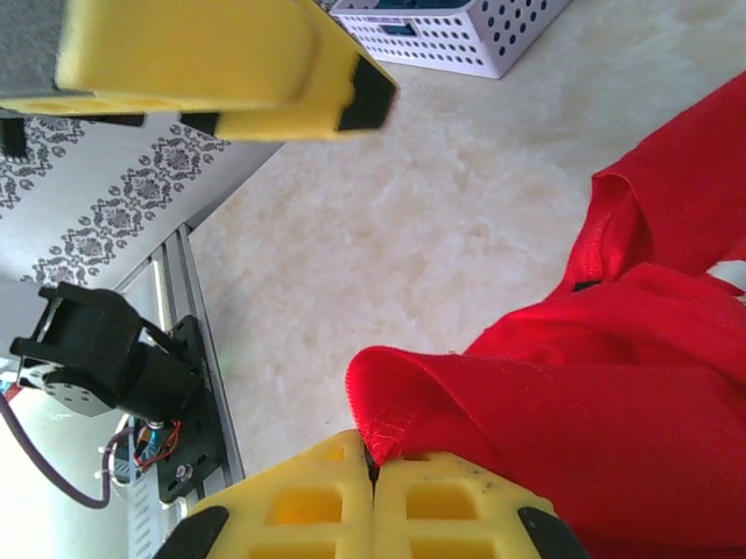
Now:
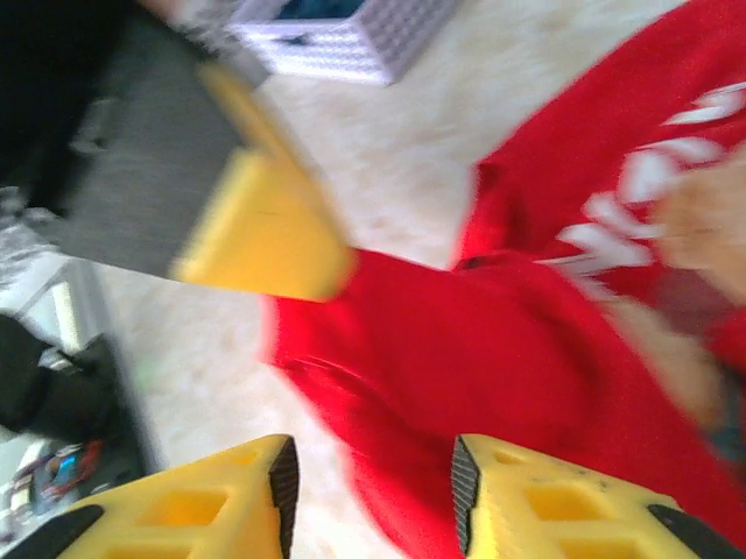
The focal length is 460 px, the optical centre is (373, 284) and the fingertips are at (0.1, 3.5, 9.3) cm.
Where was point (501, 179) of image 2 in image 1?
[620, 195]
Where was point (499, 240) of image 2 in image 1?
[616, 264]
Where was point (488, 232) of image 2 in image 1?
[603, 253]
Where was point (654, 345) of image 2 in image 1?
out of view
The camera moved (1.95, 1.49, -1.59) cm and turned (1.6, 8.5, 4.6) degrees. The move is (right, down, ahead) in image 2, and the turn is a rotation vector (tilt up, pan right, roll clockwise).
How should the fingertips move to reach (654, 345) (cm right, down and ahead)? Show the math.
Same point in image 1: out of view, so can't triangulate
Estimated depth ≈ 22.6 cm
Right of the camera ≈ 14.0 cm
Down from the camera ≈ 3.0 cm
From the fingertips = (right, down, depth) - fingertips = (14.0, 3.0, 22.6) - (0.1, 3.5, 9.3) = (13.9, -0.5, 13.3) cm
Between the fingers? no
